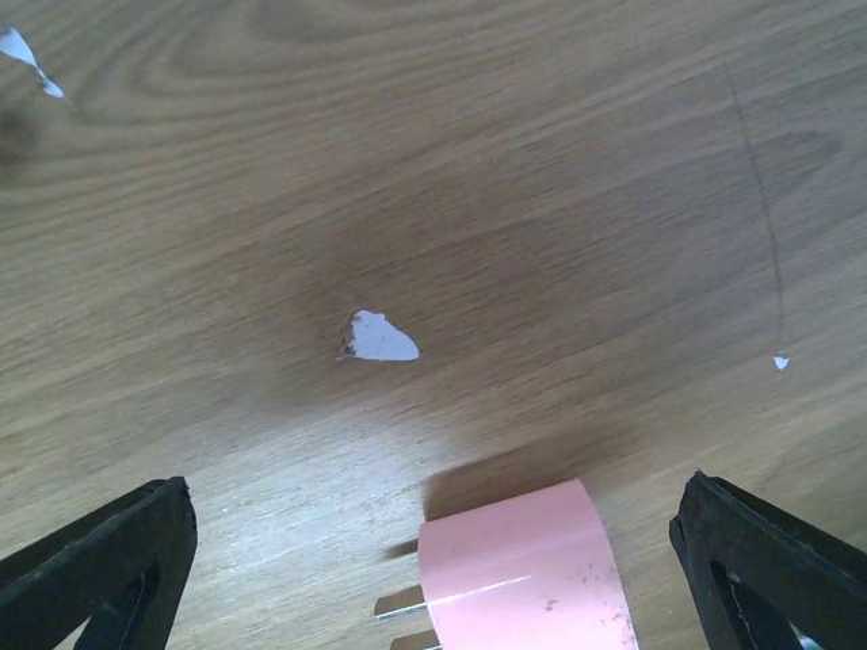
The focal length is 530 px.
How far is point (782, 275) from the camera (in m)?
0.13
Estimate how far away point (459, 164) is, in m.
0.12
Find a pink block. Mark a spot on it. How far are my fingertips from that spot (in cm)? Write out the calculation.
Where the fingertips would meet: pixel (438, 509), depth ≈ 9.6 cm
Pink block: pixel (519, 572), depth ≈ 11.4 cm
Ahead = object depth − fingertip depth = 11.4 − 9.6 = 1.8 cm
Right of the fingertips ≈ 1.8 cm
Down from the fingertips ≈ 2.0 cm
Straight-line distance = √(ahead² + right² + down²) = √(1.8² + 1.8² + 2.0²) = 3.2 cm
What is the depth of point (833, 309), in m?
0.13
